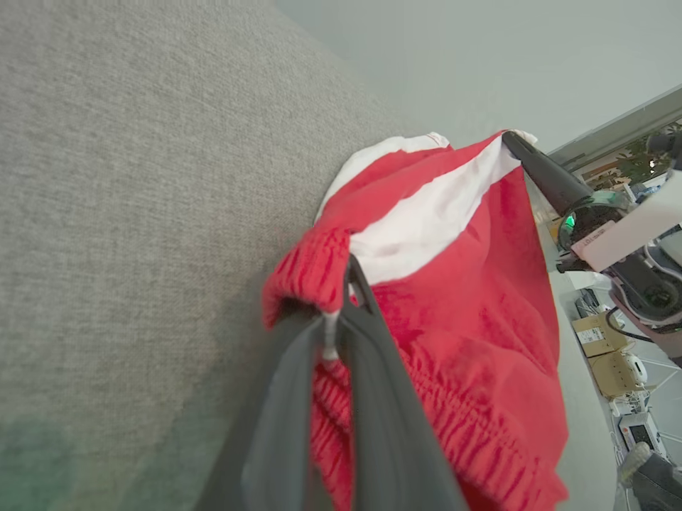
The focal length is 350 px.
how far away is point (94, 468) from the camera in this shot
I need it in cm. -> 7.1 centimetres
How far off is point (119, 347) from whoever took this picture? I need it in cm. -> 8.2 centimetres
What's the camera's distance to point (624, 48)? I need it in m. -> 0.710 metres
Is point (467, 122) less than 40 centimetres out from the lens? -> Nope
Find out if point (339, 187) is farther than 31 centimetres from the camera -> Nope
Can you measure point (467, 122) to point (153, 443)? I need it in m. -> 0.914 metres
